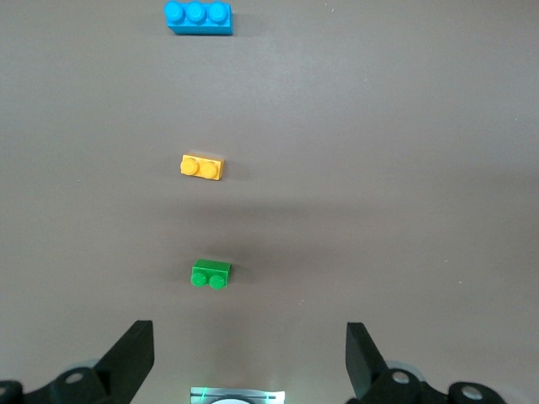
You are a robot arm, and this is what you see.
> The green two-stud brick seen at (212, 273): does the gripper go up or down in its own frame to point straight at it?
down
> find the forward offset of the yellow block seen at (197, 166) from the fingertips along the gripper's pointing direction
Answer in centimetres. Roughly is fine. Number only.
37
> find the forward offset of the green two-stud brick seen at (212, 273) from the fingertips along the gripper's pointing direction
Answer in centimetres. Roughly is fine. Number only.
40
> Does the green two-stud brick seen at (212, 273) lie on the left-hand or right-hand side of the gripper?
left
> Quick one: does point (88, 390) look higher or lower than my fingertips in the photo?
lower
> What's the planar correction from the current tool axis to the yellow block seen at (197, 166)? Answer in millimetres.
111 to the left / 94 up
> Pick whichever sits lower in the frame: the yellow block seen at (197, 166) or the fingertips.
the fingertips
